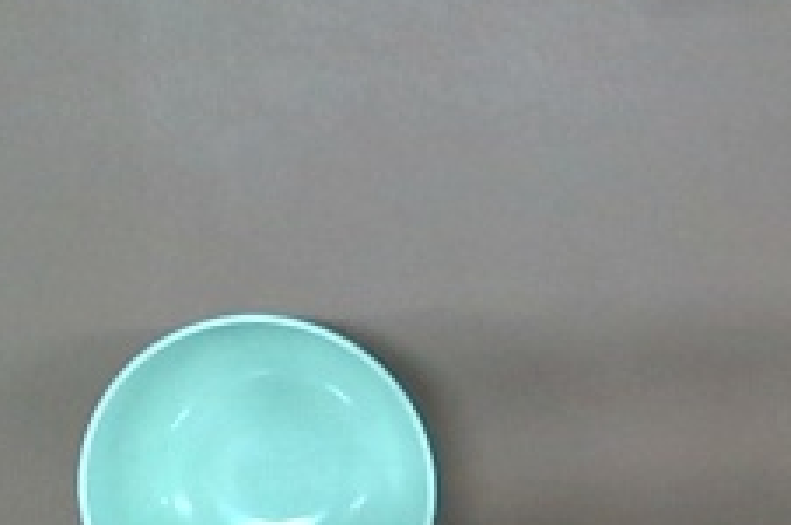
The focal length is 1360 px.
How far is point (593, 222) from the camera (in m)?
0.553
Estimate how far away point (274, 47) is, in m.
0.545
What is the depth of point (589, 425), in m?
0.563
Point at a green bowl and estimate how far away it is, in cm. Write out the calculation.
Pixel: (253, 460)
Opposite edges: (78, 488), (435, 488)
Span in the image = 435 - 78 = 357 px
Real span ~ 13.8 cm
Distance = focal length * real span / span in the image = 1360 * 13.8 / 357 = 52.6 cm
